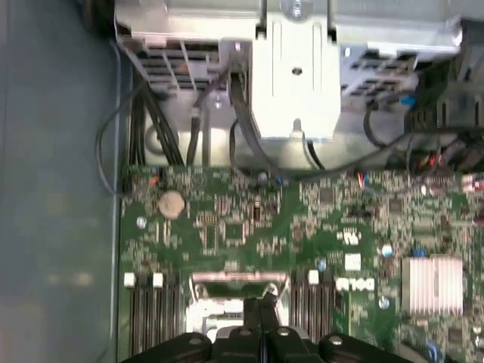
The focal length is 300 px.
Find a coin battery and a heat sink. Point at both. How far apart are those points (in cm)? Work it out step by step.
Coin battery: pixel (172, 202), depth ≈ 23.1 cm
Heat sink: pixel (433, 283), depth ≈ 23.6 cm
Difference in the image plane ≈ 21.6 cm
Depth difference = 23.6 − 23.1 = 0.5 cm
Total distance = √(difference in the image plane² + depth difference²) = √(21.6² + 0.5²) = 21.6 cm
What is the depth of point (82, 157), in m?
0.17
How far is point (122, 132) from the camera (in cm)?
23.8
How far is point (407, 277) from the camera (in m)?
0.24
